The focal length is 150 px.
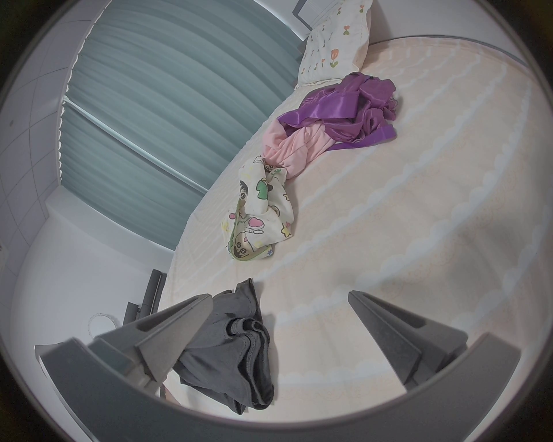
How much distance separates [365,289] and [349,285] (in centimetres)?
1.7

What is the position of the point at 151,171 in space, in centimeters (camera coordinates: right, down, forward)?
(-145.8, -57.3, 137.1)

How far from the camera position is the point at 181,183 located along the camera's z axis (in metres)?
1.550

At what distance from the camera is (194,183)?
5.169 feet

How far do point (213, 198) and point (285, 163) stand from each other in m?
0.742

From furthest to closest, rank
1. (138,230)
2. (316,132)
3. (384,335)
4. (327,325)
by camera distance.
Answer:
(138,230) → (316,132) → (327,325) → (384,335)

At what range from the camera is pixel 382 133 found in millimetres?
170

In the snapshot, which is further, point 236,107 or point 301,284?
point 236,107

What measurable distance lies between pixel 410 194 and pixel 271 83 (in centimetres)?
148.2

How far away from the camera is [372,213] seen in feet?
0.504

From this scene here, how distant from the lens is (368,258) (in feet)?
0.446

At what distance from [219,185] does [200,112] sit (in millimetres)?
800

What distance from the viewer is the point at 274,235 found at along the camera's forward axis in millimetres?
235

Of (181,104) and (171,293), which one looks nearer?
(171,293)

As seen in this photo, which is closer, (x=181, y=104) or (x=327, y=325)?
(x=327, y=325)

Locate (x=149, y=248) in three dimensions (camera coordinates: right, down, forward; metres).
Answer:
(-2.133, 0.459, 2.025)

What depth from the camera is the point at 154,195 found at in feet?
5.195

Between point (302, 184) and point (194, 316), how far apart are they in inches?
10.39

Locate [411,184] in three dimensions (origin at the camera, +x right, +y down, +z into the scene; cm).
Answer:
(15.0, -4.1, 12.8)

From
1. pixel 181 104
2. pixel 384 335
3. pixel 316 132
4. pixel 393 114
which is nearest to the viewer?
pixel 384 335

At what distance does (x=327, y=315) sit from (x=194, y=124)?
1659mm

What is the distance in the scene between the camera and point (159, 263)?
2.040m

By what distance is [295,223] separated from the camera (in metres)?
0.244
